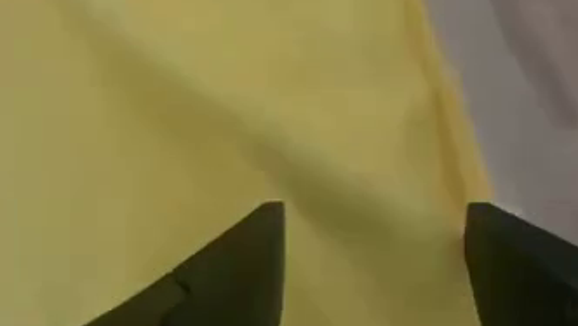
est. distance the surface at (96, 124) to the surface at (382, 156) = 7.6 cm.
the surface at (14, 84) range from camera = 15.9 cm.
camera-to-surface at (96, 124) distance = 15.4 cm.
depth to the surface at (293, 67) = 15.1 cm.
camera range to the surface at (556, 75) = 14.2 cm.
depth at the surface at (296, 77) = 15.0 cm.
